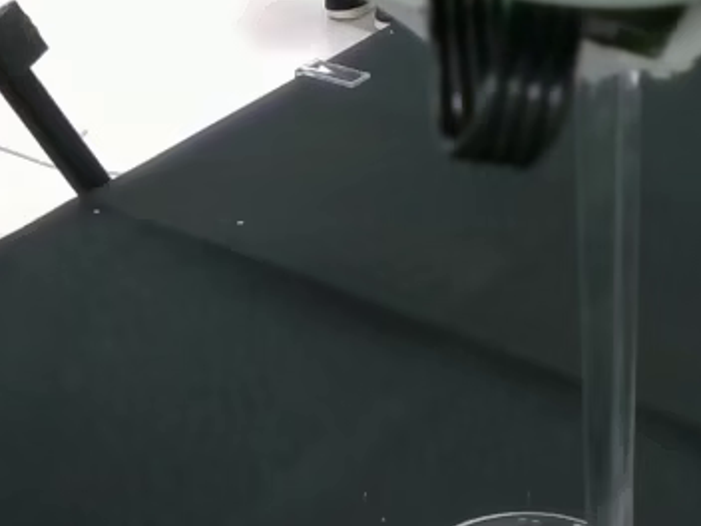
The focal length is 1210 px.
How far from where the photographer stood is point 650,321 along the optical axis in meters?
0.515

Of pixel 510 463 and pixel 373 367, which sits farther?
pixel 373 367

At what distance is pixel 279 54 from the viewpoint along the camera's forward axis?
2722 mm

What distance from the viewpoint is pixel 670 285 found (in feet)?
1.760

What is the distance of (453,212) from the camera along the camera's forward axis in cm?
61.1

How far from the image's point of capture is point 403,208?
2.035 ft

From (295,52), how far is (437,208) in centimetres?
215.9

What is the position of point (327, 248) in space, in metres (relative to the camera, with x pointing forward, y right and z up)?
(0.595, -0.011, 0.007)

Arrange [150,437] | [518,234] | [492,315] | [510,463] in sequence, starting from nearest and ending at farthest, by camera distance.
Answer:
1. [510,463]
2. [150,437]
3. [492,315]
4. [518,234]

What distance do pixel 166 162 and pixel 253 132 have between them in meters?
0.054

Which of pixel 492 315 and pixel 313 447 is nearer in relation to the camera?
pixel 313 447

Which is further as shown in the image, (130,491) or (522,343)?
(522,343)

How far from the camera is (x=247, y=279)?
0.579m

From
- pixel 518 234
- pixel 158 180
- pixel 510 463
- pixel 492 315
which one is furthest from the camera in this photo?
pixel 158 180

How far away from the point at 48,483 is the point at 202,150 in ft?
0.894

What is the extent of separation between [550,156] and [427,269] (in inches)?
4.81

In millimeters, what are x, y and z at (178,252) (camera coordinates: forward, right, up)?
(606, -84, 5)

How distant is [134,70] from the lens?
2.725 meters

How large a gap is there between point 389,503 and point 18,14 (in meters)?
0.369

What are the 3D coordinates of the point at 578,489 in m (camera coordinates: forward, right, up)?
(0.436, 0.083, -0.083)

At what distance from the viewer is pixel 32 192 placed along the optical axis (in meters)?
2.239

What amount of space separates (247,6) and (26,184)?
91.7 centimetres

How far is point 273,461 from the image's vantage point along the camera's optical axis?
1.536 ft
